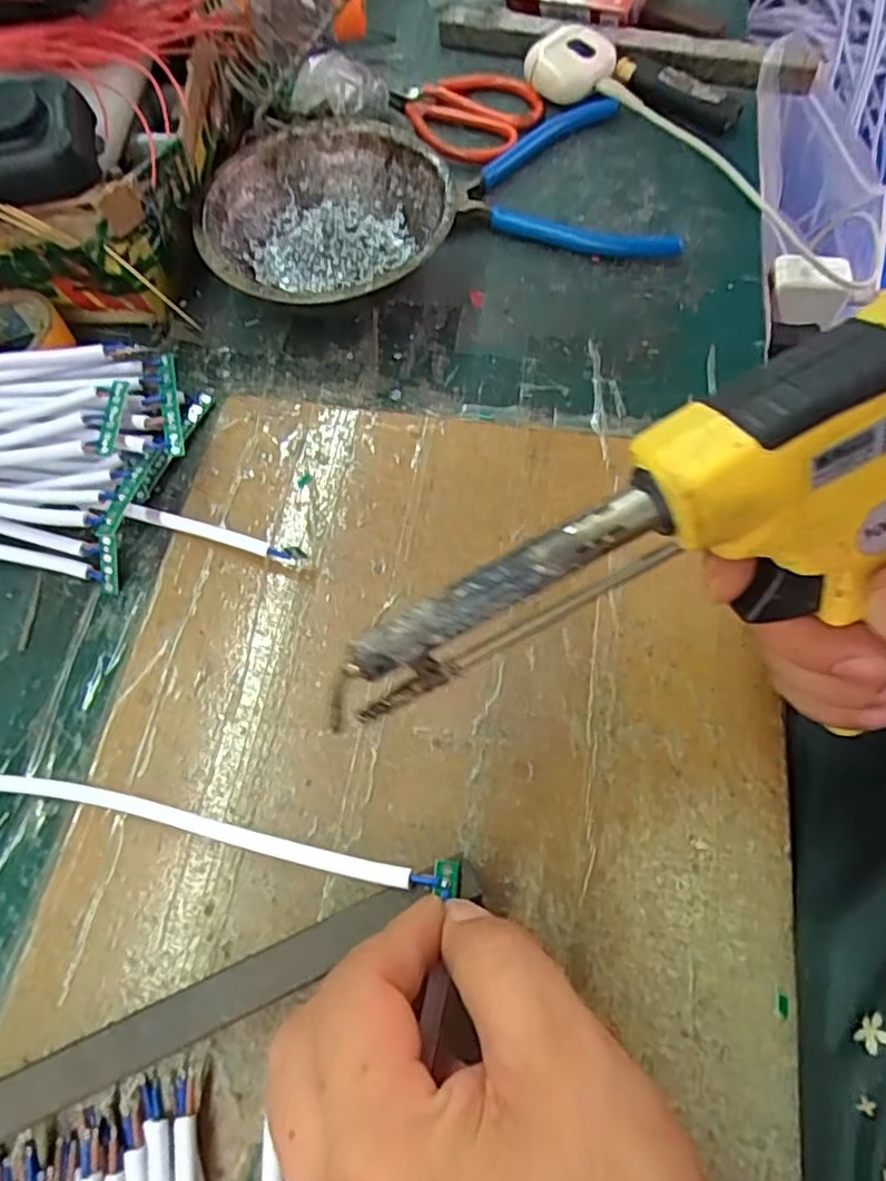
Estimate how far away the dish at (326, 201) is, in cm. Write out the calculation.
Edge pixels: (200, 211), (457, 211)
True size ≈ 13.3 cm
Apparent size = 457 - 200 = 257 px
Focal length ≈ 710 px
Distance = focal length * true size / apparent size = 710 * 13.3 / 257 = 36.7 cm
